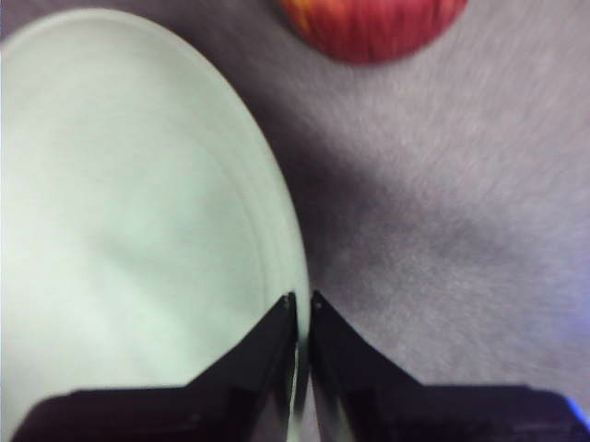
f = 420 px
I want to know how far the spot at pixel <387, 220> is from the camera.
17.2 cm
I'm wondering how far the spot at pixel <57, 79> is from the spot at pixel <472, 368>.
20.6 cm
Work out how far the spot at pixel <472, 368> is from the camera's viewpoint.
16.9 cm
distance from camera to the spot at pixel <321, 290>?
17.8 cm
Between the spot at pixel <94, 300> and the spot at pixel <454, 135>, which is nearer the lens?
the spot at pixel <454, 135>
